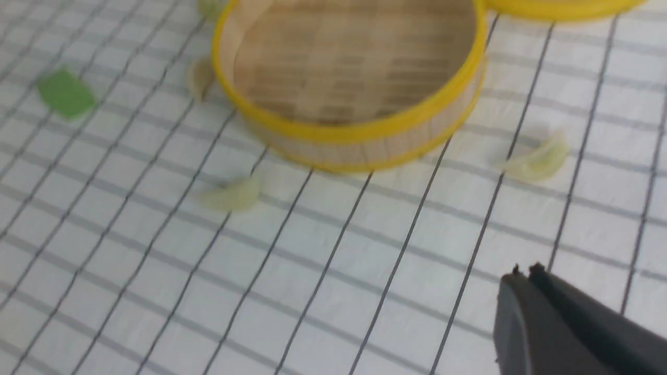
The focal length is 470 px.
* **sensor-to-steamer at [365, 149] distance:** 0.348 m.
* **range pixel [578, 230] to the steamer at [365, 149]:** 0.159 m.
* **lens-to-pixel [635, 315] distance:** 0.299 m.
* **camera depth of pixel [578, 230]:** 0.328 m.
